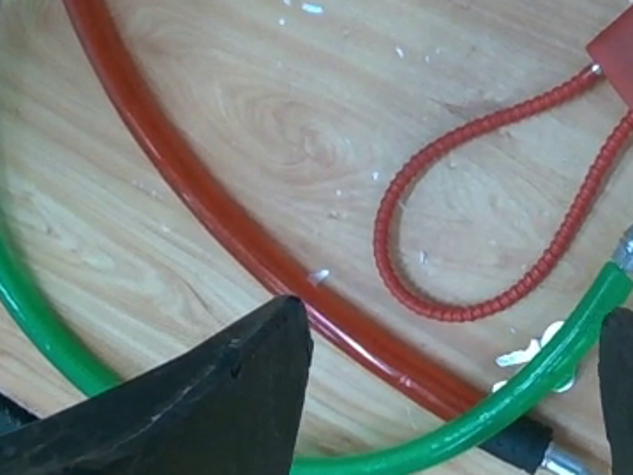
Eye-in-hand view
Is it point (242, 228) or point (632, 16) that's farther from the camera? Answer in a sentence.
Answer: The more distant is point (242, 228).
I want to know how far point (542, 278) is from the camera. Tell me briefly.
Answer: Estimated at 253 mm.
Say how far point (517, 214) is from point (387, 149). Tell me briefly.
Answer: About 54 mm apart.
Estimate the camera's range to point (156, 267). Tell me briefly.
Answer: 328 mm or so.
Distance of point (517, 214) from the lens? Answer in a sentence.
Answer: Its depth is about 256 mm.
